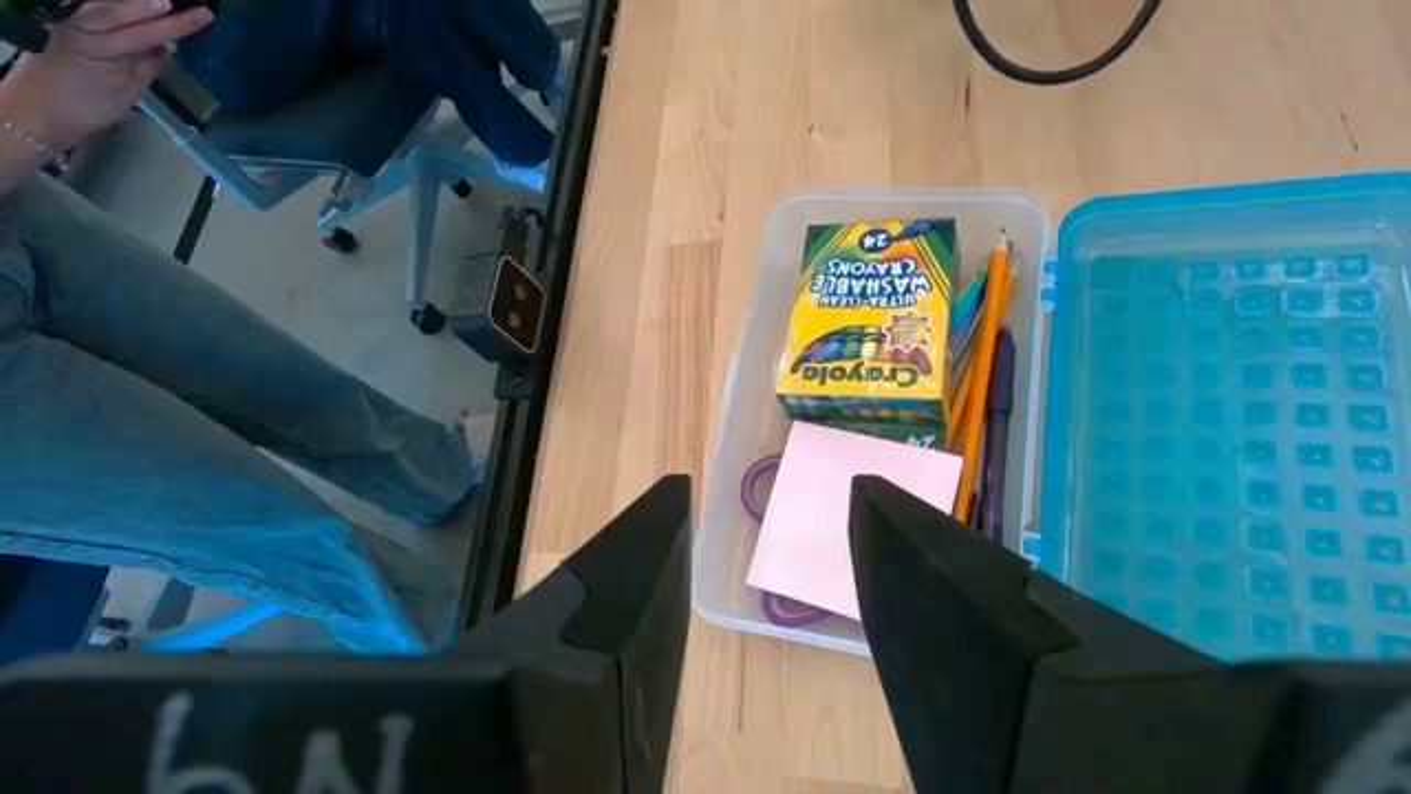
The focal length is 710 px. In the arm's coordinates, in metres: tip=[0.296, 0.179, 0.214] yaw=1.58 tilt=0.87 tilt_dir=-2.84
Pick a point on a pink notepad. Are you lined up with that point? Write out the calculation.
Pink notepad: at (812, 519)
Going straight down, the gripper lands at: (889, 662)
Offset right in the picture ≈ -0.025 m
Offset up in the picture ≈ 0.058 m
Picture right, in the arm's axes = (cos(yaw), sin(yaw)) = (cos(1.58), sin(1.58)) = (-0.009, 1.000)
Picture up, in the arm's axes = (-sin(yaw), cos(yaw)) = (-1.000, -0.009)
Move = offset right * picture right + offset up * picture up = -0.025 * (-0.009, 1.000) + 0.058 * (-1.000, -0.009) = (-0.058, -0.026) m
Target = tip + move = (0.296, 0.179) + (-0.058, -0.026) = (0.238, 0.153) m
Distance to move = sqrt((-0.058)^2 + (-0.026)^2) = 0.064 m
Lined up (within 0.02 m)? 0.064 >= 0.02, so no
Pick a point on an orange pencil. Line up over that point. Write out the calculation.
Orange pencil: at (988, 331)
Going straight down, the gripper lands at: (889, 662)
Offset right in the picture ≈ 0.060 m
Offset up in the picture ≈ 0.138 m
Picture right, in the arm's axes = (cos(yaw), sin(yaw)) = (cos(1.58), sin(1.58)) = (-0.009, 1.000)
Picture up, in the arm's axes = (-sin(yaw), cos(yaw)) = (-1.000, -0.009)
Move = offset right * picture right + offset up * picture up = 0.060 * (-0.009, 1.000) + 0.138 * (-1.000, -0.009) = (-0.139, 0.059) m
Target = tip + move = (0.296, 0.179) + (-0.139, 0.059) = (0.157, 0.238) m
Distance to move = sqrt((-0.139)^2 + 0.059^2) = 0.151 m
Lined up before the move (within 0.02 m)? 0.151 >= 0.02, so no
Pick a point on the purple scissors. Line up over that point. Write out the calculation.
Purple scissors: at (750, 484)
Going straight down, the gripper lands at: (889, 662)
Offset right in the picture ≈ -0.056 m
Offset up in the picture ≈ 0.083 m
Picture right, in the arm's axes = (cos(yaw), sin(yaw)) = (cos(1.58), sin(1.58)) = (-0.009, 1.000)
Picture up, in the arm's axes = (-sin(yaw), cos(yaw)) = (-1.000, -0.009)
Move = offset right * picture right + offset up * picture up = -0.056 * (-0.009, 1.000) + 0.083 * (-1.000, -0.009) = (-0.082, -0.057) m
Target = tip + move = (0.296, 0.179) + (-0.082, -0.057) = (0.214, 0.122) m
Distance to move = sqrt((-0.082)^2 + (-0.057)^2) = 0.100 m
Lined up before the move (within 0.02 m)? 0.100 >= 0.02, so no
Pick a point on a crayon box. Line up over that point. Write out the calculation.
Crayon box: at (876, 316)
Going straight down, the gripper lands at: (889, 662)
Offset right in the picture ≈ 0.013 m
Offset up in the picture ≈ 0.142 m
Picture right, in the arm's axes = (cos(yaw), sin(yaw)) = (cos(1.58), sin(1.58)) = (-0.009, 1.000)
Picture up, in the arm's axes = (-sin(yaw), cos(yaw)) = (-1.000, -0.009)
Move = offset right * picture right + offset up * picture up = 0.013 * (-0.009, 1.000) + 0.142 * (-1.000, -0.009) = (-0.142, 0.012) m
Target = tip + move = (0.296, 0.179) + (-0.142, 0.012) = (0.154, 0.191) m
Distance to move = sqrt((-0.142)^2 + 0.012^2) = 0.143 m
Lined up before the move (within 0.02 m)? 0.143 >= 0.02, so no
